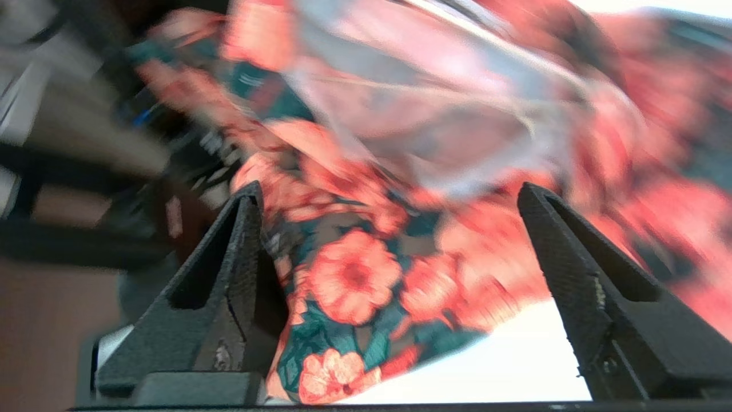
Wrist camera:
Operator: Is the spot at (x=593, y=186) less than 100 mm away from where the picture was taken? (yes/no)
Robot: No
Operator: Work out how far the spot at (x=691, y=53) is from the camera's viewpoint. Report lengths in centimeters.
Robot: 28.6
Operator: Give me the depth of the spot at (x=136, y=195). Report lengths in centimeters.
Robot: 33.5
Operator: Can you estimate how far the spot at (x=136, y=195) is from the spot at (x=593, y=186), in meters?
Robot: 0.400
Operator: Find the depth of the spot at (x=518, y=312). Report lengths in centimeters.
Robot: 30.2
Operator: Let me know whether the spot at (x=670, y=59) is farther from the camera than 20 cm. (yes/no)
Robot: Yes
